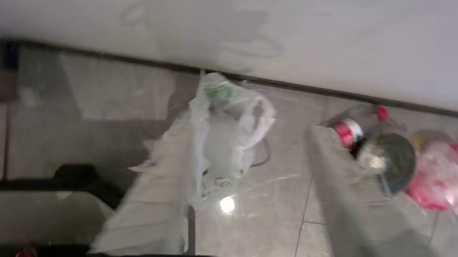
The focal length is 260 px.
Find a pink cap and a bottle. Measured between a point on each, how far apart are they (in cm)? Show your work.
Pink cap: pixel (383, 114), depth: about 70.4 cm
Bottle: pixel (358, 124), depth: about 68.3 cm
Difference across the image: about 8.5 cm
Depth difference = 70.4 - 68.3 = 2.1 cm
Total distance = sqrt(difference across the image^2 + depth difference^2) = sqrt(8.5^2 + 2.1^2) = 8.8 cm
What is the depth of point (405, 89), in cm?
52.1
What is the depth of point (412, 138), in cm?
70.9
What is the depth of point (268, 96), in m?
0.711
